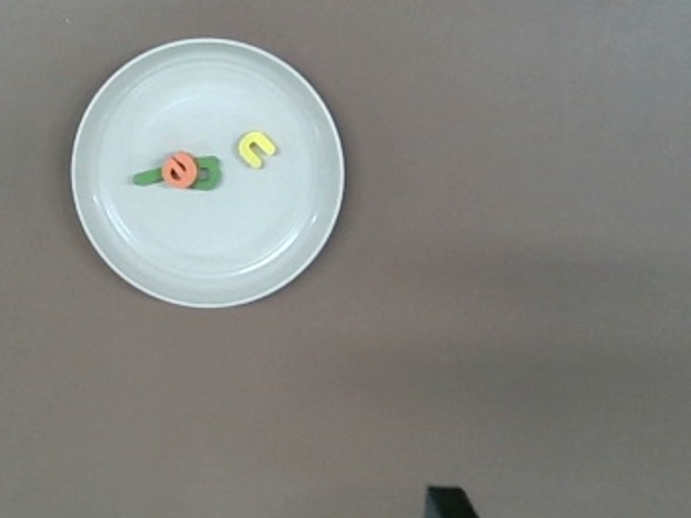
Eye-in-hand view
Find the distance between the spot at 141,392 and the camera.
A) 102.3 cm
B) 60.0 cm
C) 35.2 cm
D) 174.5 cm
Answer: B
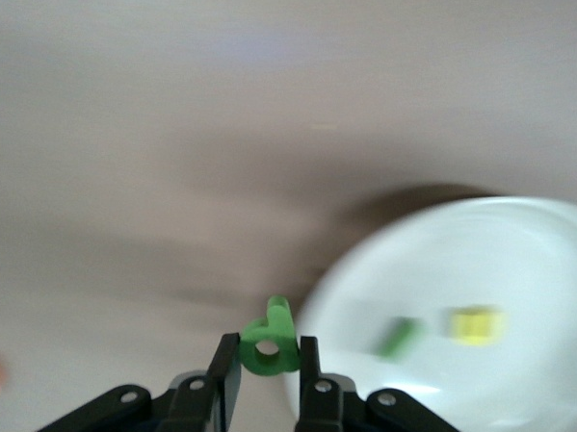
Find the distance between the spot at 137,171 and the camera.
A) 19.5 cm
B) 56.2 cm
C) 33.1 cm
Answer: A
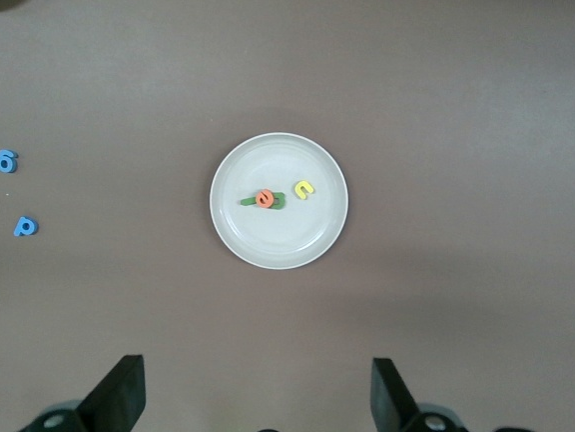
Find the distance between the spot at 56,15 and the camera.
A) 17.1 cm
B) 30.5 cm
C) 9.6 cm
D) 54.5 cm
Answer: D
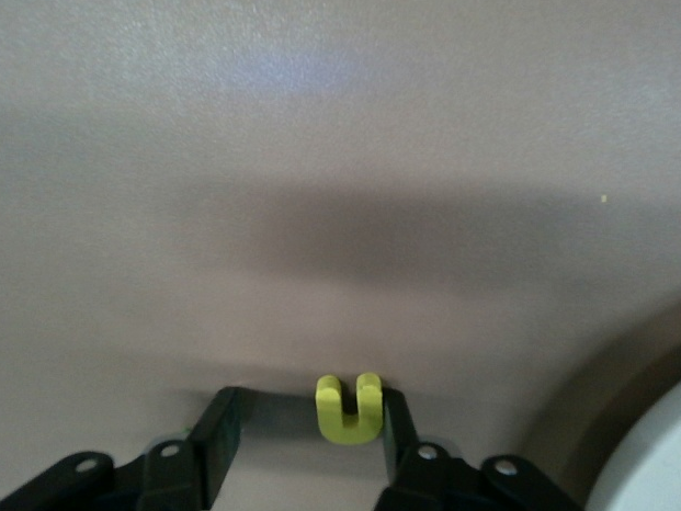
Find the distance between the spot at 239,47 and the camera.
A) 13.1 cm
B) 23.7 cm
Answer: A
